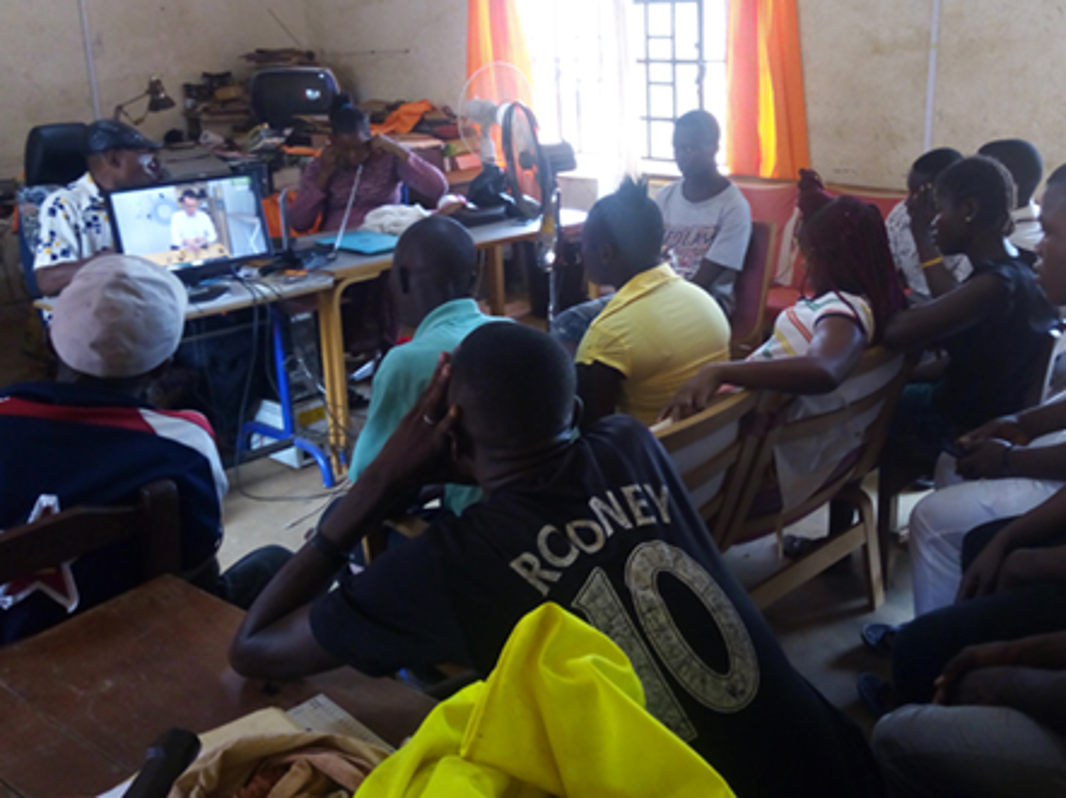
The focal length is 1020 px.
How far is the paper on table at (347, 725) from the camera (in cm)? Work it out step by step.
Opposite edges: (313, 696), (390, 753)
Physical size ≈ 11.0 cm
Size in pixels = √((390 - 313)² + (753 - 696)²) = 96 px
Distance from the camera = focal length · physical size / size in pixels = 1020 · 11.0 / 96 = 116.9 cm
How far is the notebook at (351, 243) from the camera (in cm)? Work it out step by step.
Opposite edges: (318, 238), (394, 248)
Physical size ≈ 29.9 cm
Size in pixels = √((394 - 318)² + (248 - 238)²) = 77 px
Distance from the camera = focal length · physical size / size in pixels = 1020 · 29.9 / 77 = 396.1 cm
